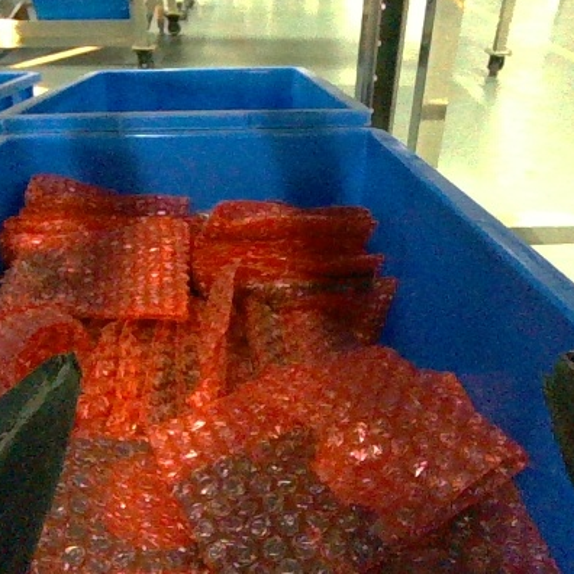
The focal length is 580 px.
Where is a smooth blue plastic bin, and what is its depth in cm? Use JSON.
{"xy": [277, 96], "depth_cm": 97.9}
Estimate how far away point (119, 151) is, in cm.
52.1
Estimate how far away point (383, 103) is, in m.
0.808
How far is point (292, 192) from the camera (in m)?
0.550
